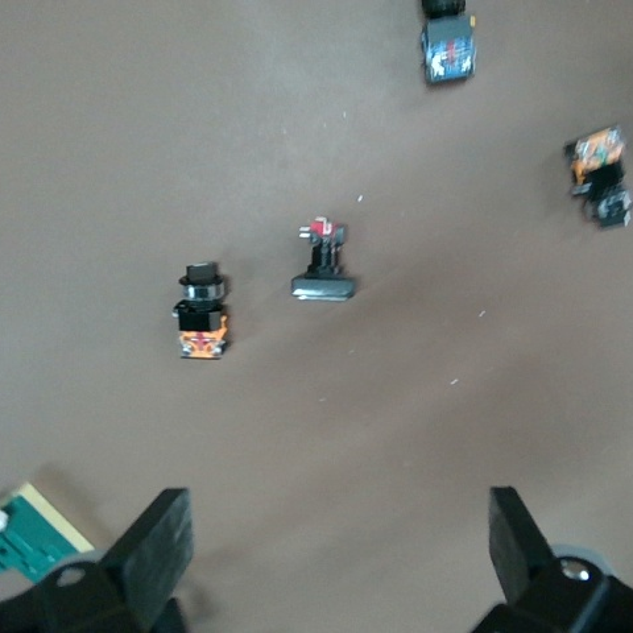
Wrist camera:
Prompt: The load switch at pixel (17, 537), left or right of the fingertips, and how much? No need to be exact. Say it as you would aloud.
Response: left by two hundred ninety-seven millimetres

Prompt: To point my fingers straight at the load switch at pixel (17, 537), up or down in my image?
Response: down

Prompt: Would the load switch at pixel (17, 537) remain out ahead of the end effector after it moves 510 millimetres forward? Answer yes or no.
Response: no

